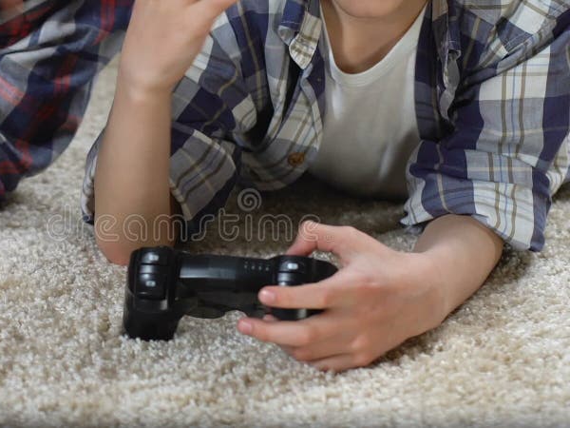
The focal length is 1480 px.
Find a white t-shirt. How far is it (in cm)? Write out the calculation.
Pixel: (370, 123)
Endpoints: (353, 193), (424, 10)
Size in pixels = √((424 − 353)² + (193 − 10)²) = 196 px
True size ≈ 17.3 cm
Depth = focal length × true size / size in pixels = 1480 × 17.3 / 196 = 130.6 cm
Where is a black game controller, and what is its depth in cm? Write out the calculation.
Pixel: (207, 287)
Endpoints: (125, 299), (336, 270)
Size in pixels = √((336 − 125)² + (299 − 270)²) = 213 px
True size ≈ 15.3 cm
Depth = focal length × true size / size in pixels = 1480 × 15.3 / 213 = 106.3 cm
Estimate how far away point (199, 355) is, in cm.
107.5
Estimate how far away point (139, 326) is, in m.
1.084
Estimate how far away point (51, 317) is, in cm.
113.2
